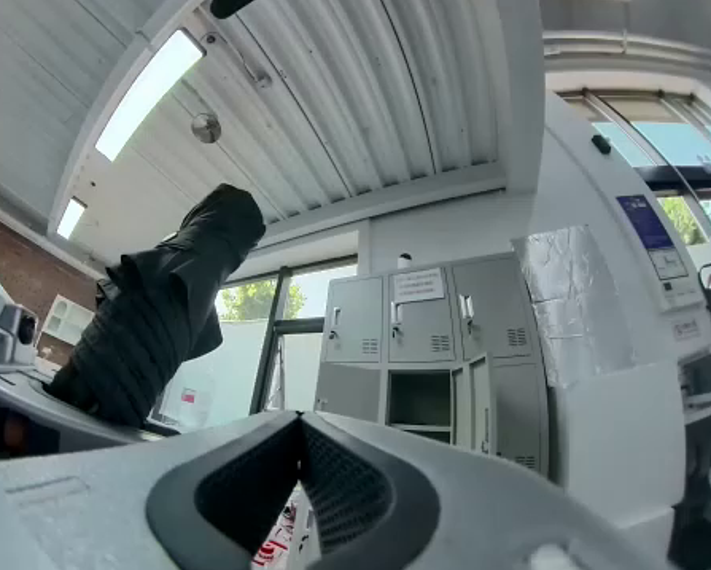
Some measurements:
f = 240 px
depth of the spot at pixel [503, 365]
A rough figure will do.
80 cm
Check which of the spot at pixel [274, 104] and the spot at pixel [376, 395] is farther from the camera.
the spot at pixel [274, 104]
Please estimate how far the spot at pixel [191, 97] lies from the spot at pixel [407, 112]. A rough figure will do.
146 cm
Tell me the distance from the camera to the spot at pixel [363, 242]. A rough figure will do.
188 cm
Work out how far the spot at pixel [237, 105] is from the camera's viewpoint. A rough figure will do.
130 cm
